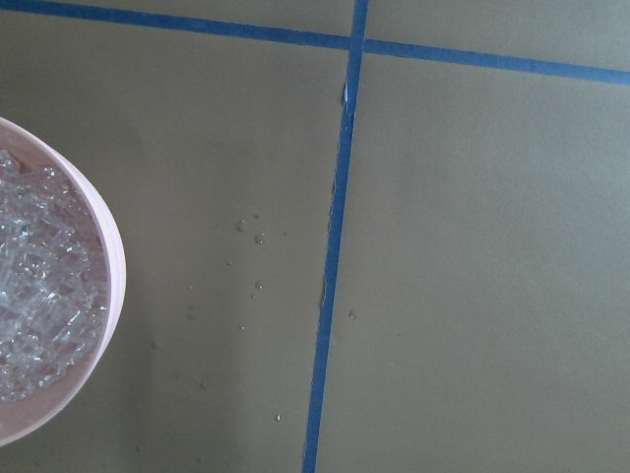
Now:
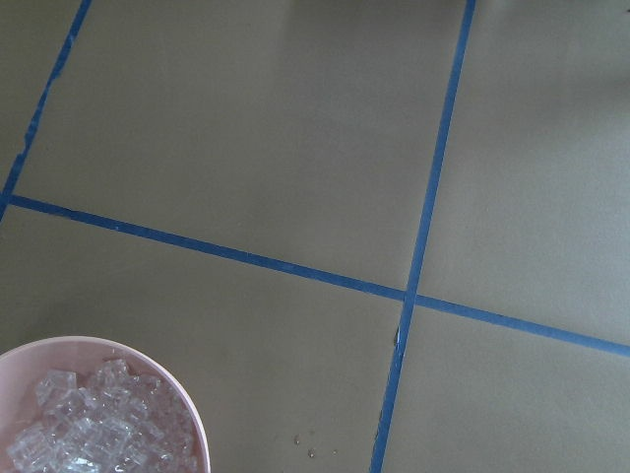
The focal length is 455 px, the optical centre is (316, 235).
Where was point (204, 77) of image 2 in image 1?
out of view
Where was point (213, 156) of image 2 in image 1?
out of view
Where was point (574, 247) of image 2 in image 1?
out of view
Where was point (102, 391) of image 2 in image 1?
out of view
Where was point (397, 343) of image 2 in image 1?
[345, 102]
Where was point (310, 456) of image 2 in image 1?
[257, 242]
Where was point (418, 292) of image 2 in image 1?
[367, 35]
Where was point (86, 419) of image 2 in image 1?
out of view
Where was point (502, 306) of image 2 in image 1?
[472, 41]
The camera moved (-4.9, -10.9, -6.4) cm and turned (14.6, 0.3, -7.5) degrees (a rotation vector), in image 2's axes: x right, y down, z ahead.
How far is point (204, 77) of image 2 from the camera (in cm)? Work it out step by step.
Match in image 1: out of view, so can't triangulate
Depth ≈ 47.3 cm
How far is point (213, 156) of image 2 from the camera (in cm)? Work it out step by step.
Match in image 1: out of view, so can't triangulate
Depth ≈ 45.7 cm
